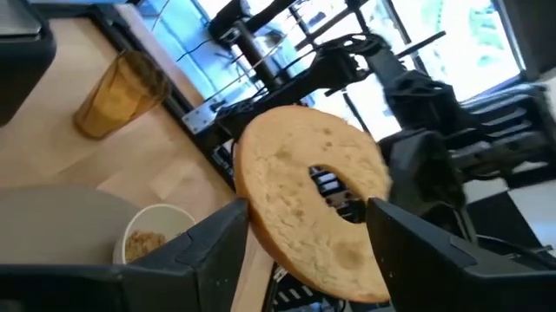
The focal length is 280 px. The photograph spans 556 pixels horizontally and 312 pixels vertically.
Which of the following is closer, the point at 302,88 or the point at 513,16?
the point at 302,88

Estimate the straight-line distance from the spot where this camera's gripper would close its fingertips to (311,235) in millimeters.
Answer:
14

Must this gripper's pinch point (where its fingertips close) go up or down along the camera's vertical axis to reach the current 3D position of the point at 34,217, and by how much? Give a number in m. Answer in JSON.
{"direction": "down", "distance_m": 0.060}

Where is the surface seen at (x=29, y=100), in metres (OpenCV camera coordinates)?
(-0.394, -0.091, 0.435)

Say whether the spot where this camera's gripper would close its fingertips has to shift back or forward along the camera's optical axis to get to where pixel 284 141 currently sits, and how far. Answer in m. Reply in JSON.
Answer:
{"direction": "forward", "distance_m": 0.023}

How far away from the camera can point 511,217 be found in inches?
108.36

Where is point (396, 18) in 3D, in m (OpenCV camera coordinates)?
(1.256, -1.523, 3.017)

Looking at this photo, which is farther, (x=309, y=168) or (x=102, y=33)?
(x=102, y=33)

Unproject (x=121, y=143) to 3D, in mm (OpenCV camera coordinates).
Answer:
(-308, -30, 540)

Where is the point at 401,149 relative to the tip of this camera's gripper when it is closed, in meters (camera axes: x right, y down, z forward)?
(0.082, -0.026, 0.103)

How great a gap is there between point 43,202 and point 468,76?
3735 millimetres

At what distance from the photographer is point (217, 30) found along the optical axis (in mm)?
3088

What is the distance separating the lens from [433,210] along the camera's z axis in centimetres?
21.2

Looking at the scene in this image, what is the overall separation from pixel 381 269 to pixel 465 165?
16.3 cm

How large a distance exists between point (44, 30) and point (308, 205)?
36.1 centimetres

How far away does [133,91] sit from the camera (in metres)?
0.428

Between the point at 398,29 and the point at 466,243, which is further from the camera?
the point at 398,29

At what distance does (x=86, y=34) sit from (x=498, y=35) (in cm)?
360.2

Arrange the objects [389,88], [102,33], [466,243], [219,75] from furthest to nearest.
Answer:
[219,75] → [102,33] → [389,88] → [466,243]

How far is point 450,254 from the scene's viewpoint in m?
0.063

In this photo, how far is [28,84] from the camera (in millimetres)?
328

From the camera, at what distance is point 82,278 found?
0.035m

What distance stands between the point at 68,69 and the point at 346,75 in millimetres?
525

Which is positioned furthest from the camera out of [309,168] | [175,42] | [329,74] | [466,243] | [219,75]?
[219,75]

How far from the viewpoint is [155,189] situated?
55.8 centimetres

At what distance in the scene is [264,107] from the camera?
632mm

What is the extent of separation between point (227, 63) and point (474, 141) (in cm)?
322.0
